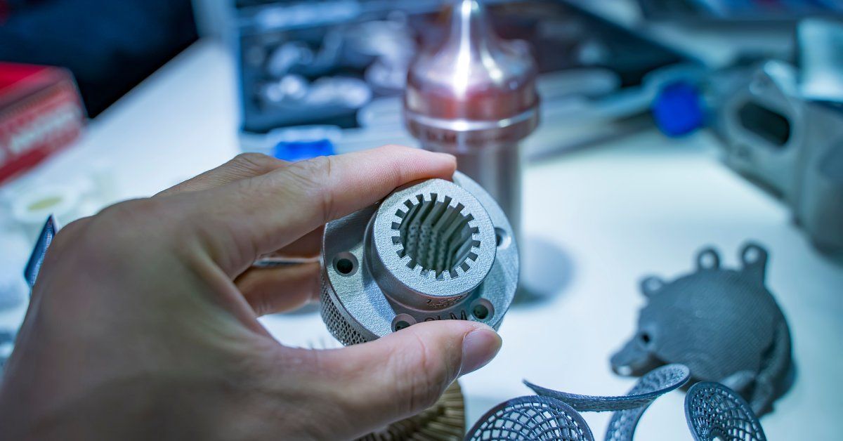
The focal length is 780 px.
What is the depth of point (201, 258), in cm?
23.7
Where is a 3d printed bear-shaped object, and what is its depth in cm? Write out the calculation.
Location: (716, 328)
Edge pixels: (640, 313), (789, 343)
Span in pixels = √((789 − 640)² + (343 − 313)²) = 152 px
Real span ≈ 6.5 cm
Distance = focal length × real span / span in pixels = 780 × 6.5 / 152 = 33.4 cm
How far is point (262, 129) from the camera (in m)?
0.482
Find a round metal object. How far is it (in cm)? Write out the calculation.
Location: (419, 261)
Edge pixels: (323, 290), (511, 233)
Span in pixels = √((511 − 323)² + (290 − 233)²) = 196 px
Real span ≈ 6.8 cm
Distance = focal length × real span / span in pixels = 780 × 6.8 / 196 = 27.1 cm
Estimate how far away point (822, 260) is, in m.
0.408
